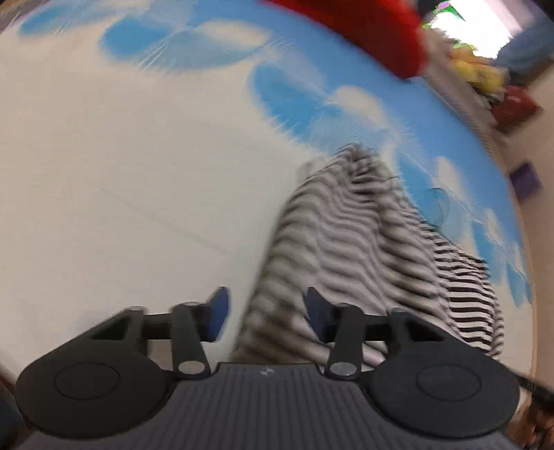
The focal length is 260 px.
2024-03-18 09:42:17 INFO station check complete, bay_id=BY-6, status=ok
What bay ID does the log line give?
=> The log line gives the bay ID as BY-6.
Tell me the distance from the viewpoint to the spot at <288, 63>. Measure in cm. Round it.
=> 42 cm.
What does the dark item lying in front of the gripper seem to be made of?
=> It seems to be made of soft fabric.
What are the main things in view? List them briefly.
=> A black gripper, a crumpled dark grey-brown cloth, and a blue and white patterned surface.
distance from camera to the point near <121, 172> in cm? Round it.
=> 22 cm.
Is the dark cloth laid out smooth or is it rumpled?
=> The dark cloth is rumpled, with folds and creases in it.
